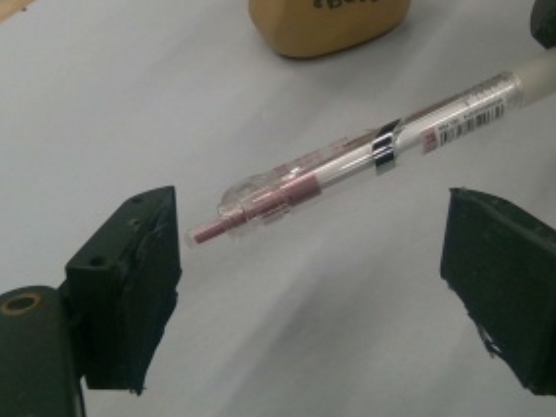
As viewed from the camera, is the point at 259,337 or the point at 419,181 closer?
the point at 259,337

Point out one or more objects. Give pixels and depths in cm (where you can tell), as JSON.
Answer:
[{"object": "wooden holder", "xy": [333, 6], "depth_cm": 19.7}, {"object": "clear pen", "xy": [363, 155]}]

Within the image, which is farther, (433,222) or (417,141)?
(433,222)

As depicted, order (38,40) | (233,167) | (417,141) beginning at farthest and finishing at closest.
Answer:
(38,40)
(233,167)
(417,141)

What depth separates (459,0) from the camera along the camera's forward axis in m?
0.231

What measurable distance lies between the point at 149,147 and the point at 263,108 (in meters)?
0.059

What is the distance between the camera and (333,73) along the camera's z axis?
21.5cm

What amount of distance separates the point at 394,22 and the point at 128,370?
20.8 centimetres

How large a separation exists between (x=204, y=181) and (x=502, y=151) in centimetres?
12.3

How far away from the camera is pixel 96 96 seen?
24.2 cm

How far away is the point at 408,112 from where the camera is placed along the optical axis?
19.0 cm

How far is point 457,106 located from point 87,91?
0.212 metres

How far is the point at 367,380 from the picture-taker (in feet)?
0.424

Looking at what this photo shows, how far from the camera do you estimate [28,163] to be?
0.719 ft

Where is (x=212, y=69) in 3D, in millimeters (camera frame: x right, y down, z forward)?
(-37, -78, 236)

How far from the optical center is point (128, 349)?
0.234 ft

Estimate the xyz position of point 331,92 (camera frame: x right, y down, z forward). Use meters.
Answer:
(0.026, -0.056, 0.207)

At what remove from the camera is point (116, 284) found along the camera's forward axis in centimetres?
6.8
